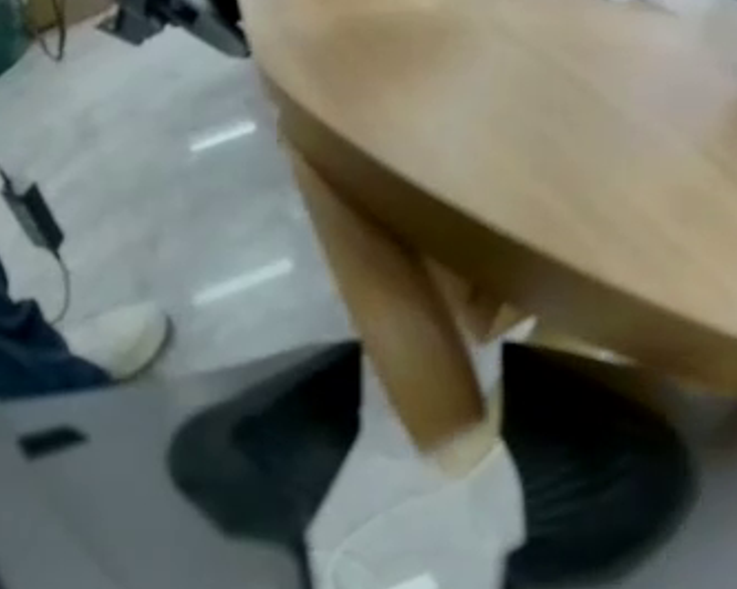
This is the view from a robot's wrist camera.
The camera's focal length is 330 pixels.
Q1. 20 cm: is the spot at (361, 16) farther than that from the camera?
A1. No.

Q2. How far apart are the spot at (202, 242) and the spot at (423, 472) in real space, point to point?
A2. ~55.0 cm.

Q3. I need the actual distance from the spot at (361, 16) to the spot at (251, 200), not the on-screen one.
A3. ~66.1 cm.

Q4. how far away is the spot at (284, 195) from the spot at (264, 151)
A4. ~17.9 cm.

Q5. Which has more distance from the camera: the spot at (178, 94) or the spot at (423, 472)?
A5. The spot at (178, 94).

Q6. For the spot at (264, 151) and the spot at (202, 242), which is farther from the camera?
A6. The spot at (264, 151).

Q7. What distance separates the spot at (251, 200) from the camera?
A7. ~68.5 cm.

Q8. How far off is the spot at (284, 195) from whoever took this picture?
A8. ~68.3 cm.

